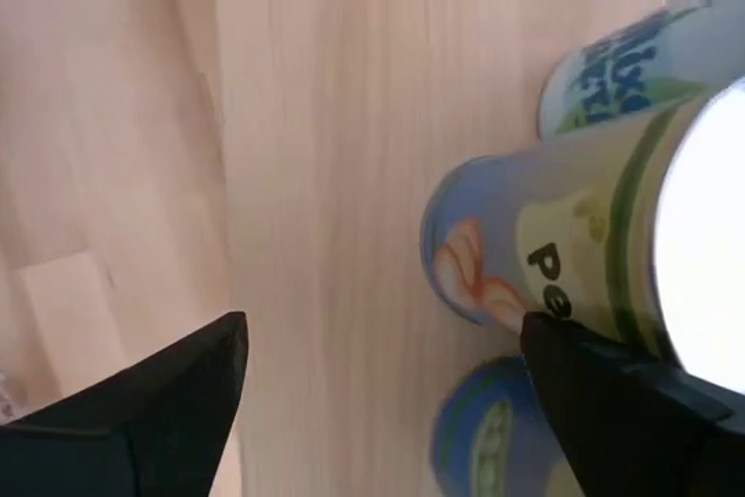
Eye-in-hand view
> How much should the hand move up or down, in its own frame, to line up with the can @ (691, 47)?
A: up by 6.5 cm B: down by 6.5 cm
A
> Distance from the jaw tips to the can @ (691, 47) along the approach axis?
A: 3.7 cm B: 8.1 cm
A
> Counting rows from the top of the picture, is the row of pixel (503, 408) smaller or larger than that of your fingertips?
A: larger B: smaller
A
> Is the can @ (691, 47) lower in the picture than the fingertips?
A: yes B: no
B
